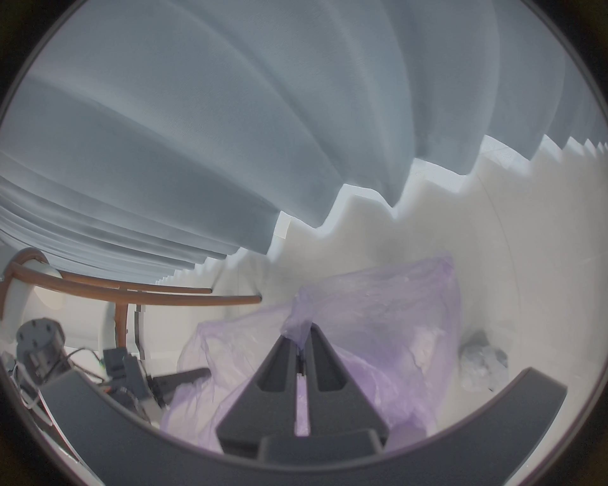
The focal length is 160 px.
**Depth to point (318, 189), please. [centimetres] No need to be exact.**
33

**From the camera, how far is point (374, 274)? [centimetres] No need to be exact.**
33

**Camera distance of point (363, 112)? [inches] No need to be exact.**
6

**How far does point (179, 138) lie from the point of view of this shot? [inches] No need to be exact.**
6

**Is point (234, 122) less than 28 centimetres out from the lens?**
yes

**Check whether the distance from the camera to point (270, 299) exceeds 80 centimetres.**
no

